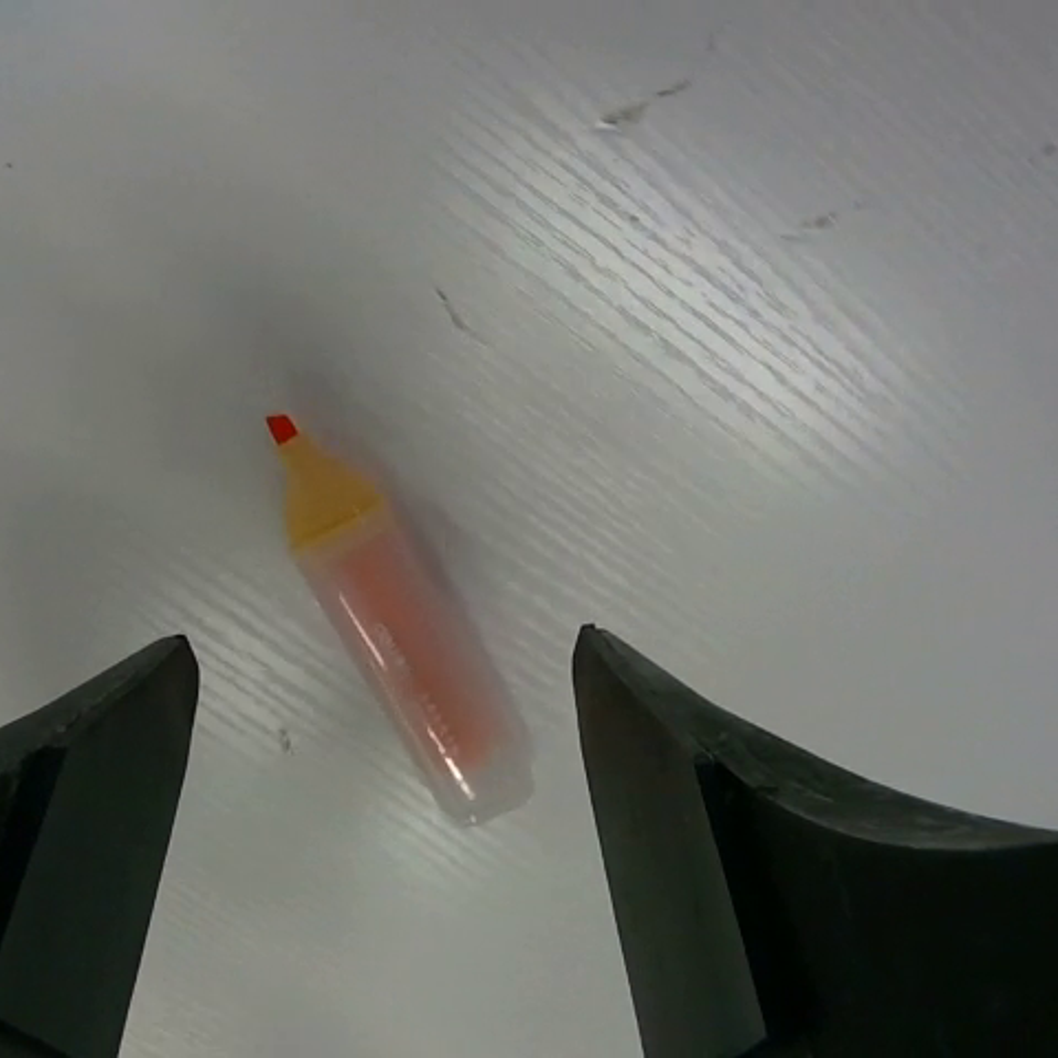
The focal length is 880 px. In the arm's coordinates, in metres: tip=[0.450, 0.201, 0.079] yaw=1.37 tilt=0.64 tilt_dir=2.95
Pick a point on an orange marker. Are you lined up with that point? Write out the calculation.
Orange marker: pixel (402, 629)
Spot straight below the gripper: (392, 578)
Offset right in the picture ≈ 0.003 m
Offset up in the picture ≈ -0.013 m
Picture right, in the arm's axes = (cos(yaw), sin(yaw)) = (cos(1.37), sin(1.37)) = (0.199, 0.980)
Picture up, in the arm's axes = (-sin(yaw), cos(yaw)) = (-0.980, 0.199)
Move = offset right × picture right + offset up × picture up = 0.003 × (0.199, 0.980) + (-0.013) × (-0.980, 0.199) = (0.013, 0.000) m
New position = tip + move = (0.450, 0.201) + (0.013, 0.000) = (0.463, 0.201) m
Distance to move = √(0.013² + 0.000²) = 0.013 m
Lined up (within 0.02 m)? 0.013 < 0.02, so yes
